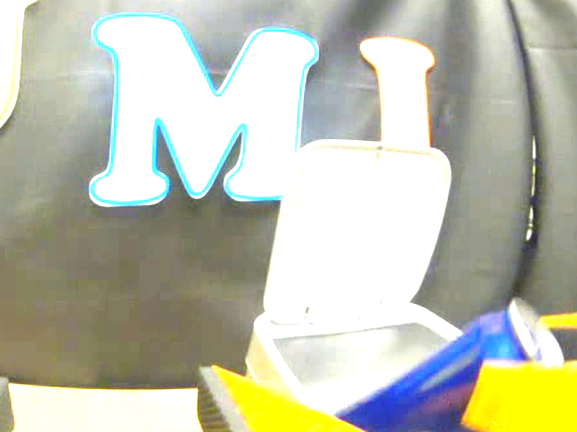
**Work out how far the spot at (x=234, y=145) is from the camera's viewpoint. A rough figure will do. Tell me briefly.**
It's roughly 625 mm from the lens.

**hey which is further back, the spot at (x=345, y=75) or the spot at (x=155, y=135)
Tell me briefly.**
It would be the spot at (x=345, y=75).

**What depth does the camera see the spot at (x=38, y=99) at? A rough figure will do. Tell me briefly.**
It's roughly 490 mm from the lens.

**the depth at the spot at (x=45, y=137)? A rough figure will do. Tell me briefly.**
About 501 mm.

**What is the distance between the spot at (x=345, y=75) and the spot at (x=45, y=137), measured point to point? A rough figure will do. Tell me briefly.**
Just about 526 mm.

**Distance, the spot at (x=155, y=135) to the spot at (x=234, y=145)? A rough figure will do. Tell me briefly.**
It's about 124 mm.

